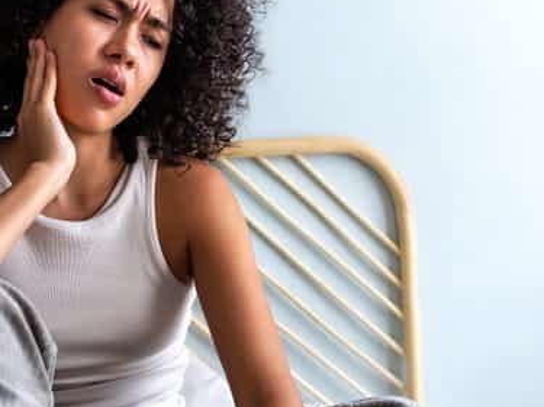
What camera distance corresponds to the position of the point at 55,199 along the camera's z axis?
5.02ft

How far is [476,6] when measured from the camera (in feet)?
7.55

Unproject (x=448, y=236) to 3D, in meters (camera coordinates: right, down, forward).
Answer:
(0.31, 0.06, 2.29)

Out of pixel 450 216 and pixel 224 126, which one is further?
pixel 450 216

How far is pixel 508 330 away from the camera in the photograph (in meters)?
2.29

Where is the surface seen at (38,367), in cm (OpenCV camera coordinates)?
(-22, 15, 120)

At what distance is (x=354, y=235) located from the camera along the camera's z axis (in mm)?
2283

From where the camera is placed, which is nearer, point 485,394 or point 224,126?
point 224,126

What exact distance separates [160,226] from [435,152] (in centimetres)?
90

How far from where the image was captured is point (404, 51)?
2.30 m

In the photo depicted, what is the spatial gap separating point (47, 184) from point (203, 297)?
9.0 inches

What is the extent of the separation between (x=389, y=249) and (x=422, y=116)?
9.6 inches

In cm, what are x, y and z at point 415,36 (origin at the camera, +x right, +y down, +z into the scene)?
(25, -29, 230)

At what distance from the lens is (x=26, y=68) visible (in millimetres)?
1613

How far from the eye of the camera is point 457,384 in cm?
229

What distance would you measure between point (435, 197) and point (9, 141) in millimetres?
958

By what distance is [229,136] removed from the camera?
5.54 feet

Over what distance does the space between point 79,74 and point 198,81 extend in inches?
7.6

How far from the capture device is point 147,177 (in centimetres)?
155

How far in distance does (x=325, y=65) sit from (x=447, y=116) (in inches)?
9.2

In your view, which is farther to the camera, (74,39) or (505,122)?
(505,122)
